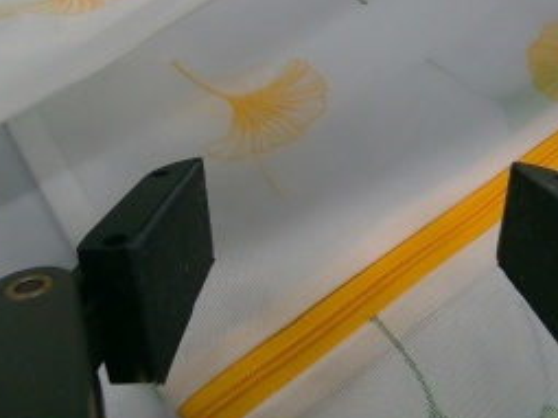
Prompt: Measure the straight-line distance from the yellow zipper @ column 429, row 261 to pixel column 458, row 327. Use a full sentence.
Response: The distance of the yellow zipper @ column 429, row 261 from pixel column 458, row 327 is about 20 mm.

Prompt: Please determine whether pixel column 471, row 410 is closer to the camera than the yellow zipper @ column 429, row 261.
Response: Yes

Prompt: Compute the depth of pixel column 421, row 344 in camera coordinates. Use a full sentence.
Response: Pixel column 421, row 344 is at a depth of 123 mm.

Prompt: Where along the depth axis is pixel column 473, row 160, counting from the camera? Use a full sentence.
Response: The z-distance from the camera to pixel column 473, row 160 is 154 mm.

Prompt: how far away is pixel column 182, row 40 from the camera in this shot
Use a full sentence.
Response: The distance between the camera and pixel column 182, row 40 comes out to 193 mm.

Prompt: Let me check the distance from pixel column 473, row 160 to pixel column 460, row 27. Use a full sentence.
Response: Pixel column 473, row 160 and pixel column 460, row 27 sit about 70 mm from each other.

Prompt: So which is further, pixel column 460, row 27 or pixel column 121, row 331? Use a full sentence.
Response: Of pixel column 460, row 27 and pixel column 121, row 331, the one sitting further away is pixel column 460, row 27.

